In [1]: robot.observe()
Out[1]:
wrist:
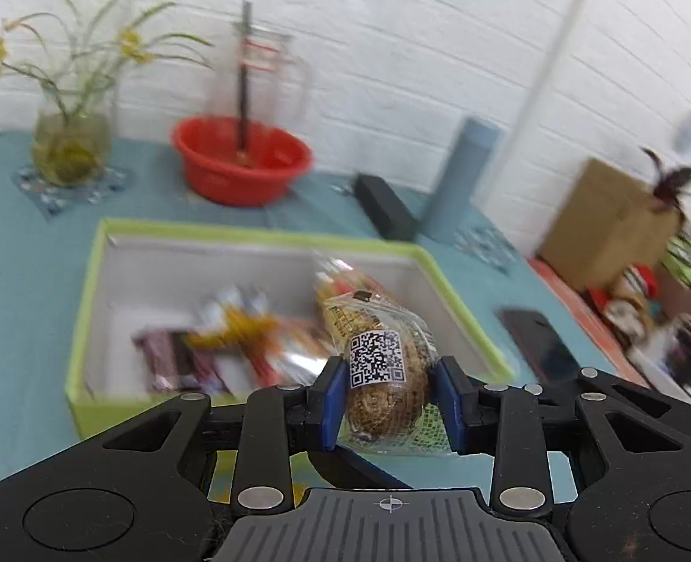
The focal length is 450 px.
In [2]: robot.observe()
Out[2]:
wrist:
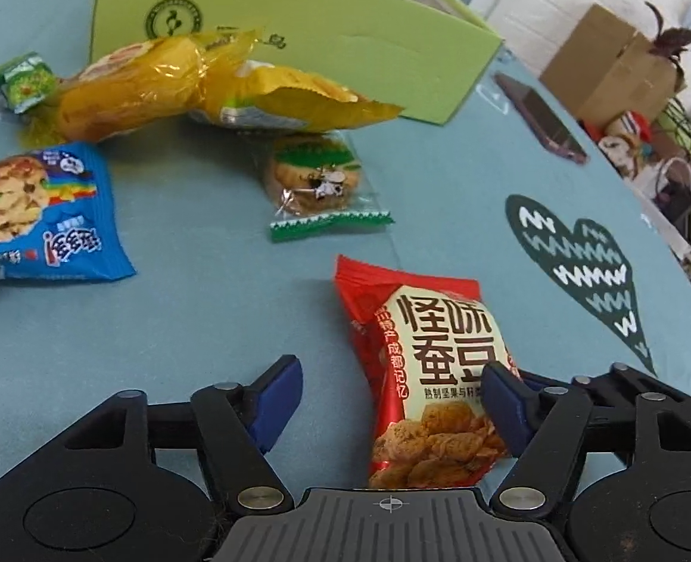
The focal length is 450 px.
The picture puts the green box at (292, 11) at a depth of 23.7 centimetres.
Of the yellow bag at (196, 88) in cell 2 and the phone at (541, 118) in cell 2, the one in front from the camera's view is the yellow bag.
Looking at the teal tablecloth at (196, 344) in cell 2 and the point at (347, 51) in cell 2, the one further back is the point at (347, 51) in cell 2.
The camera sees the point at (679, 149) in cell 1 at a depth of 87.2 centimetres.
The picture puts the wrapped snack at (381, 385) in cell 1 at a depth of 14.1 centimetres.
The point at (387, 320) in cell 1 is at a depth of 15.7 centimetres.
